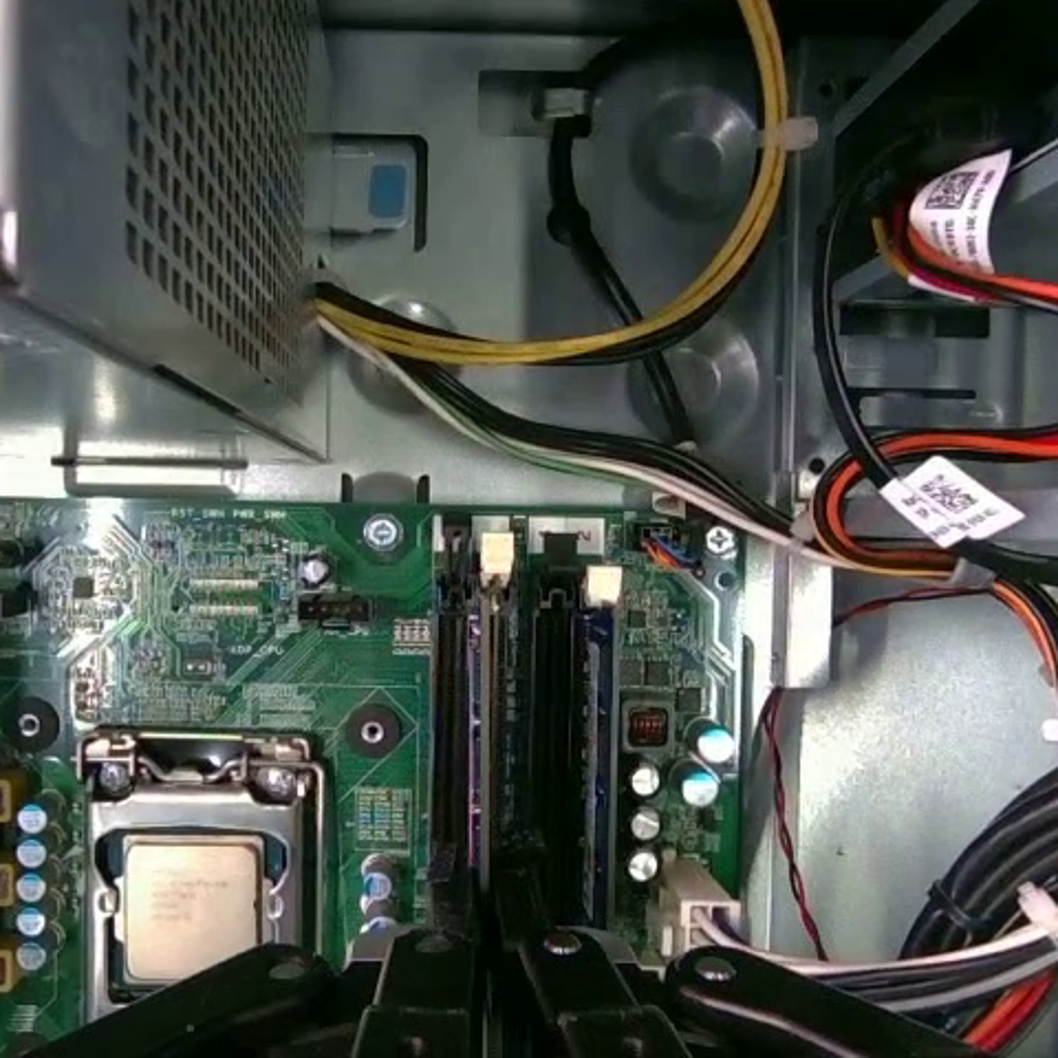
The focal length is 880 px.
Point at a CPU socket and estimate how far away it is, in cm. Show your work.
Position in the image: (206, 825)
Endpoints: (89, 873), (323, 866)
Apparent size = √((323 - 89)² + (873 - 866)²) = 234 px
Physical size ≈ 4.9 cm
Depth = focal length × physical size / apparent size = 880 × 4.9 / 234 = 18.4 cm
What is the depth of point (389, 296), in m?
0.199
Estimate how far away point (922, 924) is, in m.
0.150
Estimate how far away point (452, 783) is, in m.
0.184
